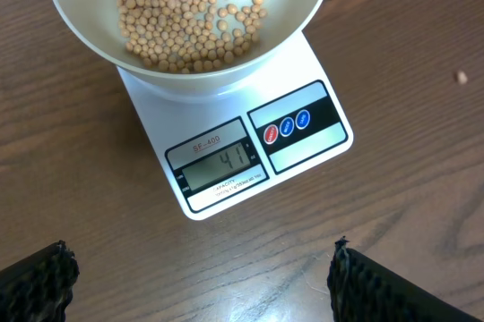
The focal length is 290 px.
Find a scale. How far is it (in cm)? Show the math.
Location: (241, 135)
Opposite edges: (153, 147), (321, 69)
Apparent size = √((321 - 153)² + (147 - 69)²) = 185 px
Actual size ≈ 15.0 cm
Distance = focal length × actual size / apparent size = 290 × 15.0 / 185 = 23.5 cm
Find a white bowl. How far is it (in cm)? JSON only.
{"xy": [90, 16], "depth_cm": 19.5}
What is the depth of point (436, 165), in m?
0.245
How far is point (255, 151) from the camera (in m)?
0.233
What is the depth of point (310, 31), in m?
0.264
